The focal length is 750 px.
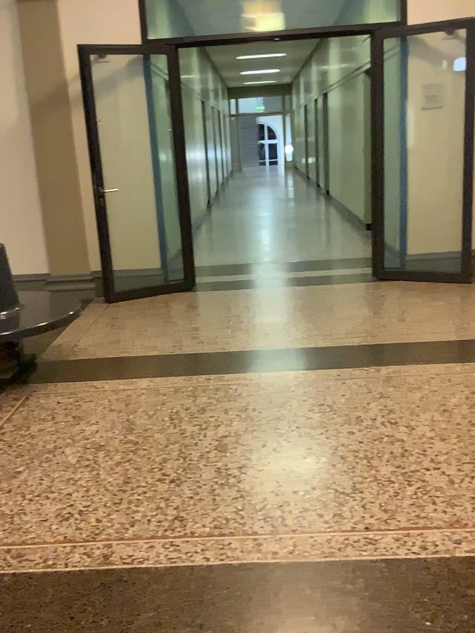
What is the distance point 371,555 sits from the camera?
2643 mm

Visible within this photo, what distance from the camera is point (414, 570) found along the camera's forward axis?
2.54 m

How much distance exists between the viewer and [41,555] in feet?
9.07

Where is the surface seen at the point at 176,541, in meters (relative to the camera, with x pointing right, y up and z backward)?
(-0.23, -0.84, -2.81)

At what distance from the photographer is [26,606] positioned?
245cm

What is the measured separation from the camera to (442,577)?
8.17ft

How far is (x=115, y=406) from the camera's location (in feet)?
14.0

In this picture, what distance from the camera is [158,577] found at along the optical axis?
2.58 m

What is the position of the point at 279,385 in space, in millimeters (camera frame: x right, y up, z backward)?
(248, -407, -4456)

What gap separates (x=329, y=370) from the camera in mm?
4631

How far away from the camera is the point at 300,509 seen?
9.84ft

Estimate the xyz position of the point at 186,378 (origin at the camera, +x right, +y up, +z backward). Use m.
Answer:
(-0.31, -0.38, -4.67)
